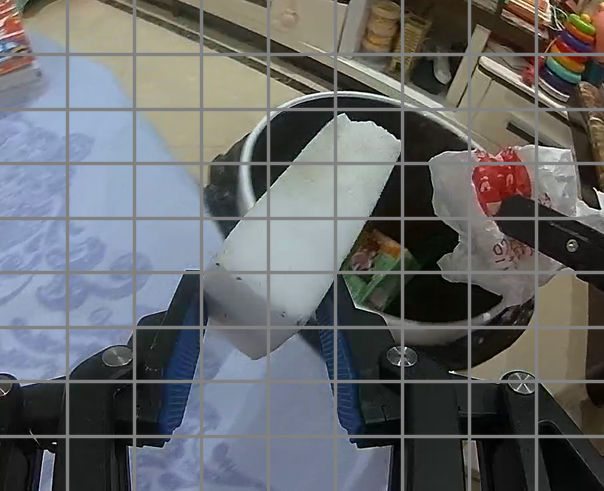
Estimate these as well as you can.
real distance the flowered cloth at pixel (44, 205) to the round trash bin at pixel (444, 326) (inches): 9
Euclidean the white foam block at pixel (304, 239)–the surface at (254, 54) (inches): 52
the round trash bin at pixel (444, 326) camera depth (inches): 8
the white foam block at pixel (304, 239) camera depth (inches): 4
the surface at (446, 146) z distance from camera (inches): 12
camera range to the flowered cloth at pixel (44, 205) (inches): 8
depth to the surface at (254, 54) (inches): 49
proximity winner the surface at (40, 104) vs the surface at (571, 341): surface at (40, 104)
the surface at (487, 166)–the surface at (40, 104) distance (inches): 12
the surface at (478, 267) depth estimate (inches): 7
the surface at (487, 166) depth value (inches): 6
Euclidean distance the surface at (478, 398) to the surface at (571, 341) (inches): 24
